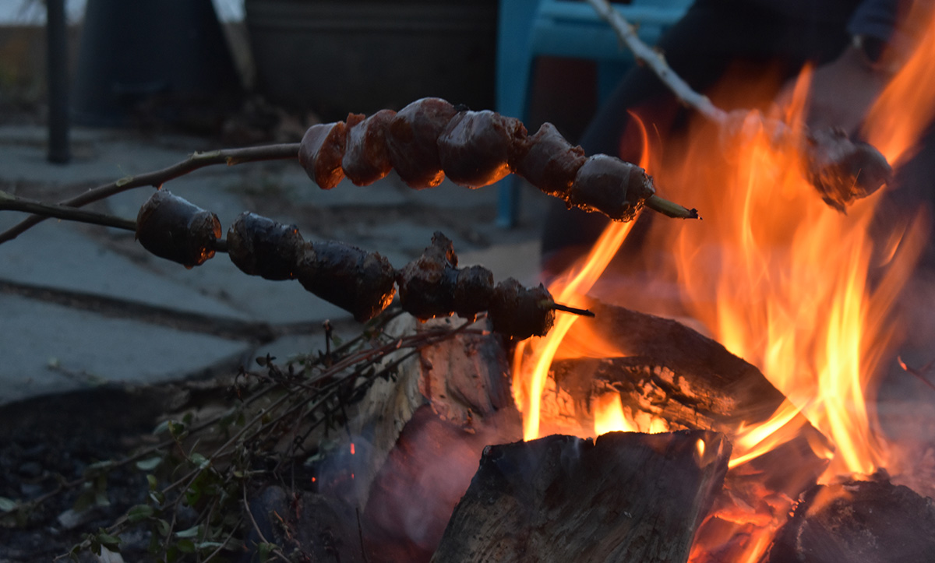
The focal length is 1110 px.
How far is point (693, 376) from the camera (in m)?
0.761
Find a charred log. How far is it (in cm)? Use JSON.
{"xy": [589, 498], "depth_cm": 63.5}
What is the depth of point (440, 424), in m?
0.706
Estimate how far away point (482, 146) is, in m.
0.590
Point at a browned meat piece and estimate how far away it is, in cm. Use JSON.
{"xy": [347, 278], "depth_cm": 61.5}
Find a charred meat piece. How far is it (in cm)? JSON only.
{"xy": [443, 284], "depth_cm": 62.3}
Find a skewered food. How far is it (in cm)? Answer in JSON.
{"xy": [346, 269], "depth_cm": 61.5}
